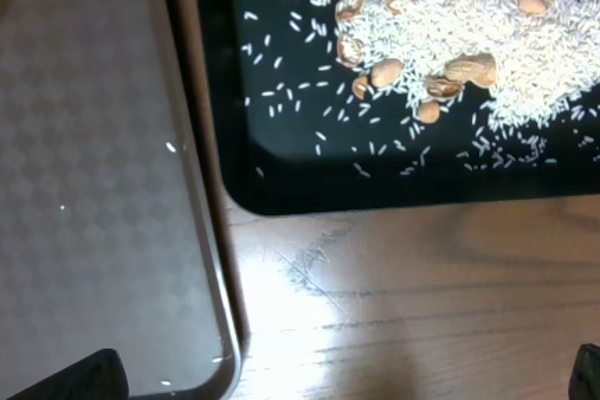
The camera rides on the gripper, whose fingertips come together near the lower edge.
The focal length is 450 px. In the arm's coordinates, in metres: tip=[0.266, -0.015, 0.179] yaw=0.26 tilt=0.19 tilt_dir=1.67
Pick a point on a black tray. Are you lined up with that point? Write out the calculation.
Black tray: at (304, 182)
Going straight down, the gripper lands at: (331, 217)
Gap right in the picture ≈ -0.016 m
Gap up in the picture ≈ 0.014 m
Picture right, in the arm's axes = (cos(yaw), sin(yaw)) = (cos(0.26), sin(0.26)) = (0.966, 0.257)
Picture up, in the arm's axes = (-sin(yaw), cos(yaw)) = (-0.257, 0.966)
Move = gap right · picture right + gap up · picture up = -0.016 · (0.966, 0.257) + 0.014 · (-0.257, 0.966) = (-0.019, 0.009) m
Target = tip + move = (0.266, -0.015) + (-0.019, 0.009) = (0.247, -0.006) m
Length of the move = √((-0.019)² + 0.009²) = 0.021 m
Lined up (within 0.02 m)? 0.021 ≥ 0.02, so no
